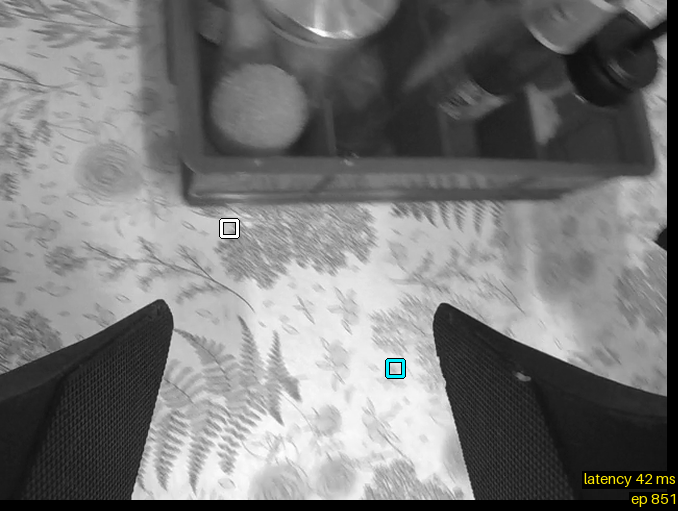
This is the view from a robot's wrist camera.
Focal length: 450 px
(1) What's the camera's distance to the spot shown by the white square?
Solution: 30.6 cm
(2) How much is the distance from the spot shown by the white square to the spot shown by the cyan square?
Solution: 15.9 cm
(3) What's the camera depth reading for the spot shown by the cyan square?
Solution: 33.5 cm
